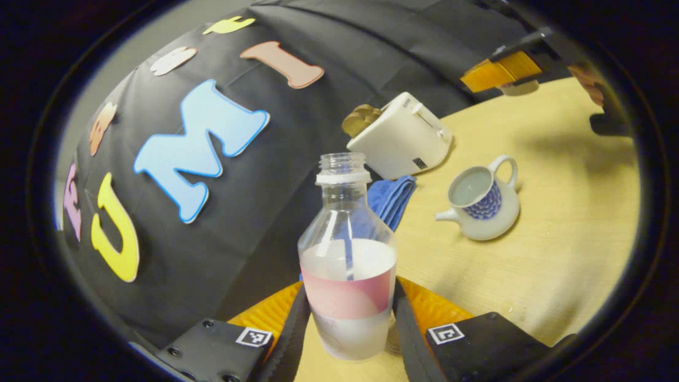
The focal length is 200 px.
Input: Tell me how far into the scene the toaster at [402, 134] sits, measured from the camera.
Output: ~34.7cm
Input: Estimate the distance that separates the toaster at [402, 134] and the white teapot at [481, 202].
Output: ~23.5cm
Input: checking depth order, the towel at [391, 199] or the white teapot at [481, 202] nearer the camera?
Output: the white teapot
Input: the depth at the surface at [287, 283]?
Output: ~46.3cm
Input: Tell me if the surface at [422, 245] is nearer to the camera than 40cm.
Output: yep
